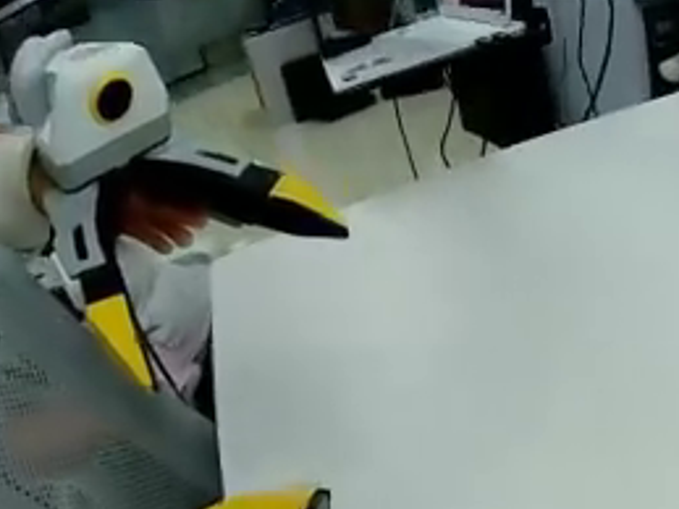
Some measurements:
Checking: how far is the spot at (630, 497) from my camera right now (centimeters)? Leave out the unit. 21.4
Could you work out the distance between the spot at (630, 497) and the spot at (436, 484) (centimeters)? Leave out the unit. 9.8
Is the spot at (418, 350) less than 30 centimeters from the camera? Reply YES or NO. NO
